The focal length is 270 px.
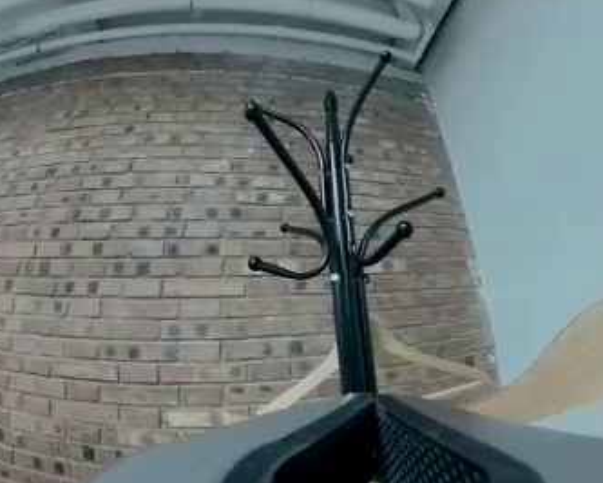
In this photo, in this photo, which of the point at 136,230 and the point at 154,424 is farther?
the point at 136,230

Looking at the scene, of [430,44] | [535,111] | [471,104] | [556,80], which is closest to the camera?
[556,80]

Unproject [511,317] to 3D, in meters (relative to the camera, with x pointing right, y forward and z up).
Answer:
(0.667, 0.689, -0.243)

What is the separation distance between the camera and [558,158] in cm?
53.2

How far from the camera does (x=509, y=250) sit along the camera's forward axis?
719 millimetres

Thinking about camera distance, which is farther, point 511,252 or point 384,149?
point 384,149

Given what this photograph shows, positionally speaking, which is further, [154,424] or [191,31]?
[191,31]

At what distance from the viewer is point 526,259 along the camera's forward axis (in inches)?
25.59

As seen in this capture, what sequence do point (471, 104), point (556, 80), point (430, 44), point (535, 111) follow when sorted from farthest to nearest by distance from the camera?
1. point (430, 44)
2. point (471, 104)
3. point (535, 111)
4. point (556, 80)

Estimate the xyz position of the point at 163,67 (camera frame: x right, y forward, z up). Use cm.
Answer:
(-63.0, 109.5, 75.5)

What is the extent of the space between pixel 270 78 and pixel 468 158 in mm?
893

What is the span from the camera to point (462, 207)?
3.167 feet

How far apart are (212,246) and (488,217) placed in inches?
36.40

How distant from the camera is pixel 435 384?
695 millimetres

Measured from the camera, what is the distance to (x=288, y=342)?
28.49 inches

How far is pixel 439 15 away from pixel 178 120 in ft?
4.105

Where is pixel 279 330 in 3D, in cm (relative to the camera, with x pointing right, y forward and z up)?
(-6.5, 73.5, -24.1)

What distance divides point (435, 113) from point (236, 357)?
1.334 m

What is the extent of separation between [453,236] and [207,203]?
2.810 feet

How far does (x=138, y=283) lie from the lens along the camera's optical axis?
2.455 feet

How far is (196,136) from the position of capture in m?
0.958

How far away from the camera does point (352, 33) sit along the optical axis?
3.395 feet

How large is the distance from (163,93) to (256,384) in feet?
3.666
